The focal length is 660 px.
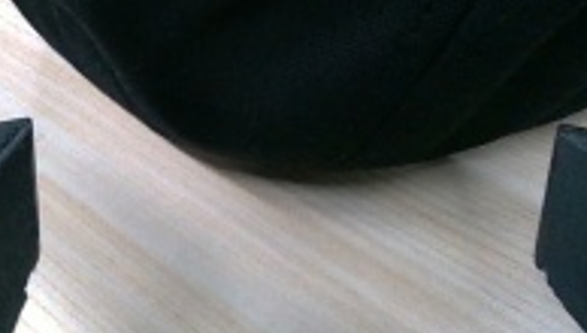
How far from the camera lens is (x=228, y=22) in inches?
4.37

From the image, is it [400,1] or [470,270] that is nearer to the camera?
[400,1]

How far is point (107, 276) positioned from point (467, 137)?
8.3 centimetres

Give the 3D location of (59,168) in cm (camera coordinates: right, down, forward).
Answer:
(-5.7, 0.0, 15.7)

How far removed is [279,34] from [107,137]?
6.8 cm

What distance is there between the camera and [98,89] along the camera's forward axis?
0.554ft

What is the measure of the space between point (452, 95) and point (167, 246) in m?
0.067

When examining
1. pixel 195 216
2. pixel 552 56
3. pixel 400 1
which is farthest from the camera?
pixel 195 216

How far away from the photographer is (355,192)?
150 mm

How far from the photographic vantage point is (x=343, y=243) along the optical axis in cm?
14.2

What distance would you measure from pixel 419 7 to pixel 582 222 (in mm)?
39

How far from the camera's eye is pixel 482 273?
137mm

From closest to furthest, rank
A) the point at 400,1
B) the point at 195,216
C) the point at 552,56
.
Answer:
1. the point at 400,1
2. the point at 552,56
3. the point at 195,216

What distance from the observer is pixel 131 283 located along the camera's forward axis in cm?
13.9

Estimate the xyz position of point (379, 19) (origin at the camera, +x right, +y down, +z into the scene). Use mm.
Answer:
(14, -24, 107)

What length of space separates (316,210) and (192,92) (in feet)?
0.133

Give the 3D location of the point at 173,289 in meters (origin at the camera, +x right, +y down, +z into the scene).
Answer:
(-0.025, 0.025, 0.138)

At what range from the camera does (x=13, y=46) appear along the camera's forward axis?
7.15 inches

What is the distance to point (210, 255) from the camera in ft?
0.466

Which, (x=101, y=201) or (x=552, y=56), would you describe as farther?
(x=101, y=201)

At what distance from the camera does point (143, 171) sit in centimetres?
15.5

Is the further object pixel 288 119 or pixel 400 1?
pixel 288 119
